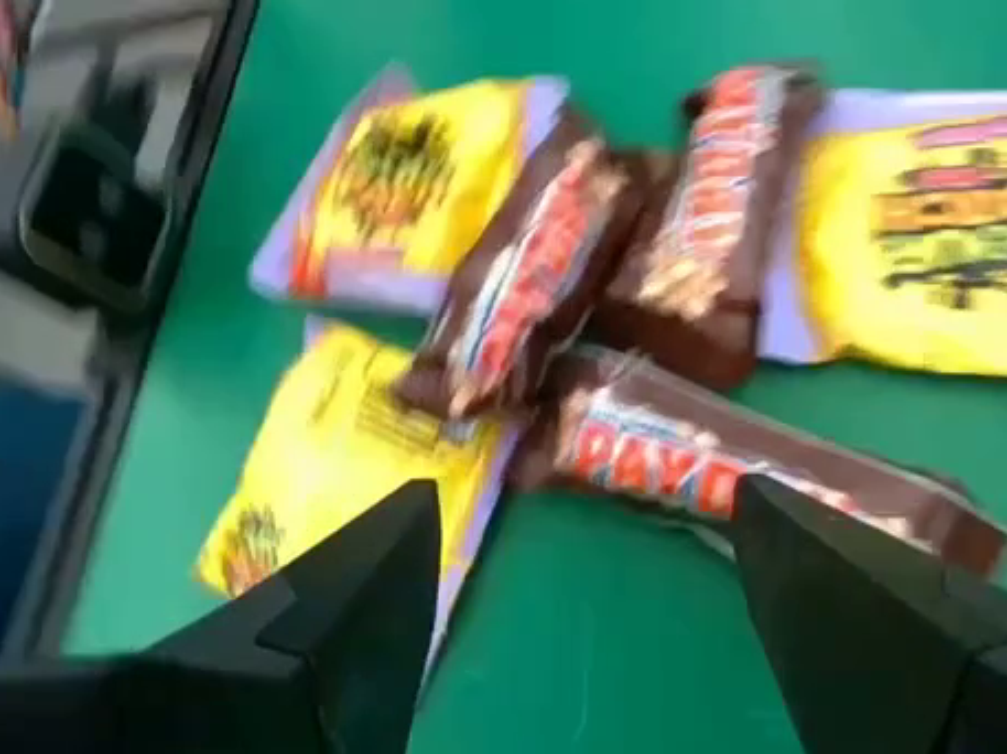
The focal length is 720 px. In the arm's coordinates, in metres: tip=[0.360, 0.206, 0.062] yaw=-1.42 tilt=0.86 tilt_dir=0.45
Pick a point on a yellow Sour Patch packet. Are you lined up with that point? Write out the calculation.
Yellow Sour Patch packet: pixel (975, 217)
Where the gripper would land, going straight down: (650, 589)
Offset right in the picture ≈ 0.083 m
Offset up in the picture ≈ 0.077 m
Picture right, in the arm's axes = (cos(yaw), sin(yaw)) = (cos(-1.42), sin(-1.42)) = (0.150, -0.989)
Picture up, in the arm's axes = (-sin(yaw), cos(yaw)) = (0.989, 0.150)
Move = offset right · picture right + offset up · picture up = 0.083 · (0.150, -0.989) + 0.077 · (0.989, 0.150) = (0.089, -0.071) m
Goal = tip + move = (0.360, 0.206) + (0.089, -0.071) = (0.449, 0.135) m
Distance to move = √(0.089² + (-0.071)²) = 0.114 m
Lined up (within 0.02 m)? 0.114 ≥ 0.02, so no
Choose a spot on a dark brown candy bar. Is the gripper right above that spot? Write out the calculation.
Dark brown candy bar: pixel (642, 437)
Where the gripper would land, going straight down: (650, 589)
Offset right in the picture ≈ 0.005 m
Offset up in the picture ≈ 0.025 m
Picture right, in the arm's axes = (cos(yaw), sin(yaw)) = (cos(-1.42), sin(-1.42)) = (0.150, -0.989)
Picture up, in the arm's axes = (-sin(yaw), cos(yaw)) = (0.989, 0.150)
Move = offset right · picture right + offset up · picture up = 0.005 · (0.150, -0.989) + 0.025 · (0.989, 0.150) = (0.025, -0.001) m
Goal = tip + move = (0.360, 0.206) + (0.025, -0.001) = (0.385, 0.205) m
Distance to move = √(0.025² + (-0.001)²) = 0.025 m
Lined up (within 0.02 m)? 0.025 ≥ 0.02, so no
